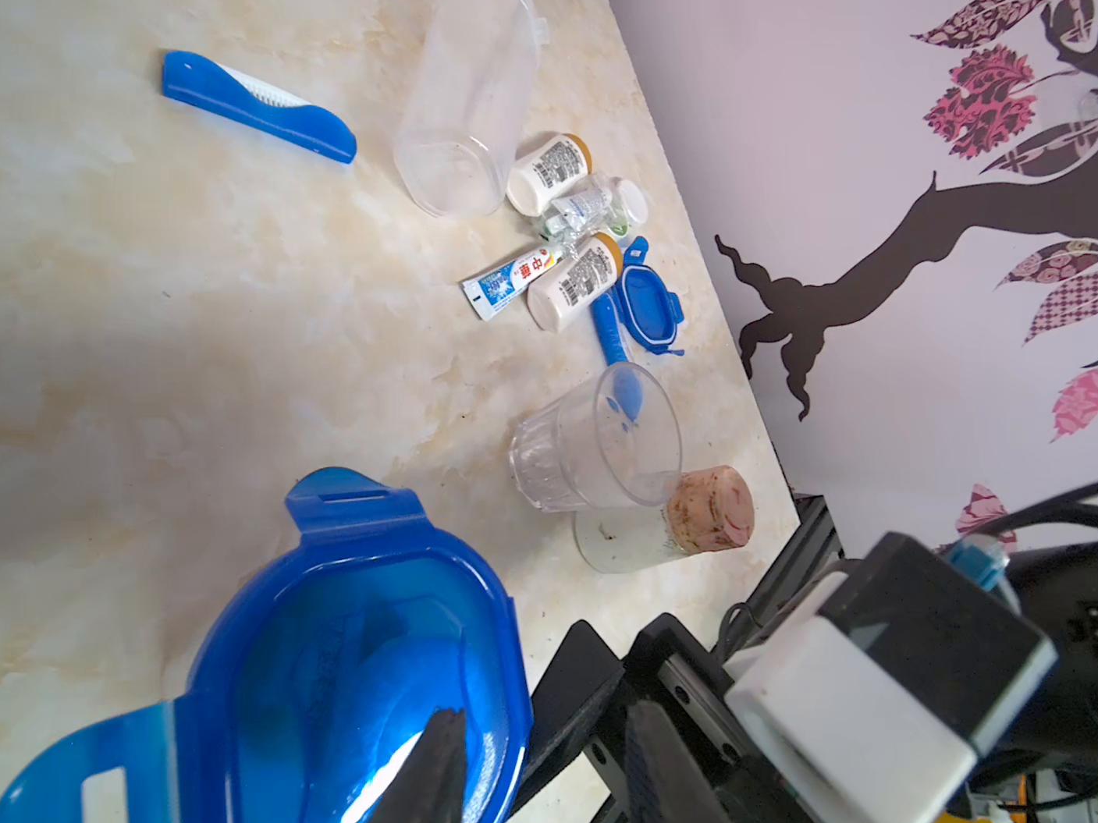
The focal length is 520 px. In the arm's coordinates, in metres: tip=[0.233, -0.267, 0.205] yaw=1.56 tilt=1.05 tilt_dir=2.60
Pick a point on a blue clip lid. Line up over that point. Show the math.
Blue clip lid: at (354, 682)
Spot straight below the gripper: (253, 694)
Gap right in the image ≈ -0.018 m, after correcting for the viewing angle (in raw pixels, the point is right of the landing spot)
Gap up in the image ≈ 0.009 m
Image right, in the arm's axes = (cos(yaw), sin(yaw)) = (cos(1.56), sin(1.56)) = (0.011, 1.000)
Image up, in the arm's axes = (-sin(yaw), cos(yaw)) = (-1.000, 0.011)
Move = gap right × image right + gap up × image up = -0.018 × (0.011, 1.000) + 0.009 × (-1.000, 0.011) = (-0.009, -0.018) m
Goal = tip + move = (0.233, -0.267) + (-0.009, -0.018) = (0.224, -0.285) m
Length of the move = √((-0.009)² + (-0.018)²) = 0.02012 m
Lined up already (within 0.02 m)? 0.02012 ≥ 0.02, so no
